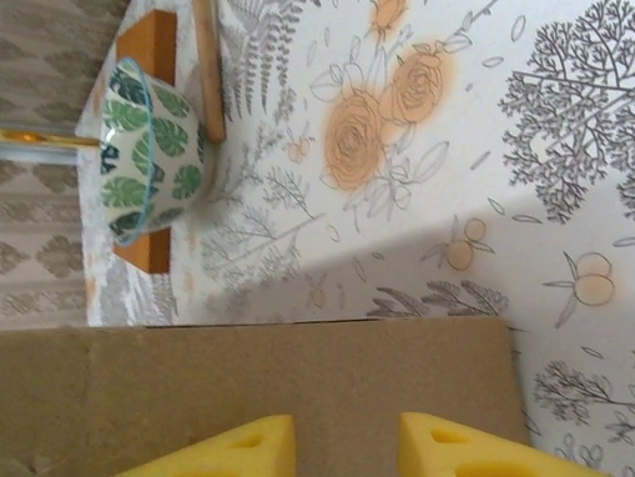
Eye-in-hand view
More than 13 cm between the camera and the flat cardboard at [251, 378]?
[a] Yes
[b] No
[b]

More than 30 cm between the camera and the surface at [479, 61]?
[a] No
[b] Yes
[a]

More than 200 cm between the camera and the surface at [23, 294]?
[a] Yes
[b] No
[b]

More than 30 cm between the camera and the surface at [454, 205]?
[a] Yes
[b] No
[b]

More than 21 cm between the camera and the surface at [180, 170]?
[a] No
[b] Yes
[b]

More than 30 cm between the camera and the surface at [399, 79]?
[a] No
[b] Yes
[a]

